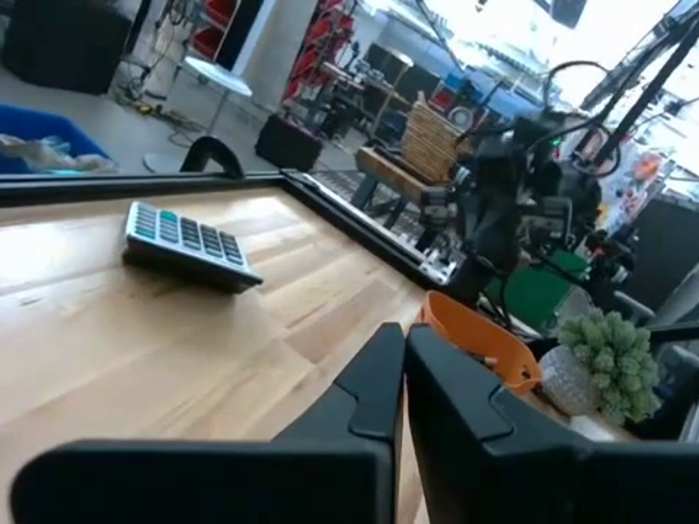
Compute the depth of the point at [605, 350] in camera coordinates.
58.1 cm.
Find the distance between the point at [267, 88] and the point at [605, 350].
~482.0 cm
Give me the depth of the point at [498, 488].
I'd estimate 5.3 cm.
